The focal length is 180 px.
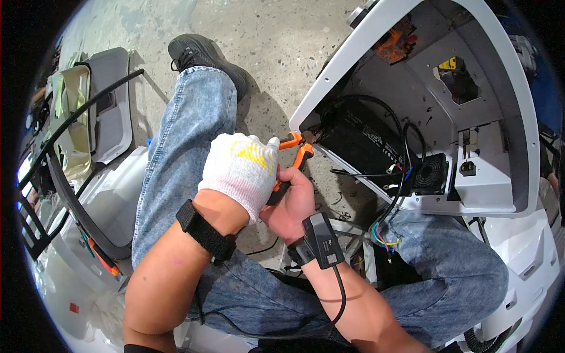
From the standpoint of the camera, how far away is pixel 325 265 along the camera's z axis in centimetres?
20.4

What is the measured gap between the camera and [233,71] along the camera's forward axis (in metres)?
0.356

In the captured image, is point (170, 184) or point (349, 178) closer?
point (170, 184)

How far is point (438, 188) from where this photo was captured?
320mm

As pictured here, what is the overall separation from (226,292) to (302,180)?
20.4cm

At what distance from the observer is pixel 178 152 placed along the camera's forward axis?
246 millimetres

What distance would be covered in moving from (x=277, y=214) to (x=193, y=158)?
166mm

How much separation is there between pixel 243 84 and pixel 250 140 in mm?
271

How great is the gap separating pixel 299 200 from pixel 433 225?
313mm

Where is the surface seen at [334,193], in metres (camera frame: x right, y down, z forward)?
(0.123, 0.024, 0.571)

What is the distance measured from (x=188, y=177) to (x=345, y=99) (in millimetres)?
312

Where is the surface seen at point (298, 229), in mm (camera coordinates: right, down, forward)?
(4, 60, 249)

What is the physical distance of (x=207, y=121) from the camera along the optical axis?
0.279 m

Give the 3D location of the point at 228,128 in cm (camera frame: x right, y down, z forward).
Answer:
(-13.6, -11.7, 33.7)

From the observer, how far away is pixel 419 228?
334 mm

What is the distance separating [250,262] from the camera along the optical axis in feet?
1.008

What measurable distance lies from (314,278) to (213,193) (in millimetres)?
183

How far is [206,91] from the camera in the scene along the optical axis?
0.288 meters

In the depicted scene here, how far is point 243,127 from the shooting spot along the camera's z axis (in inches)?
19.01
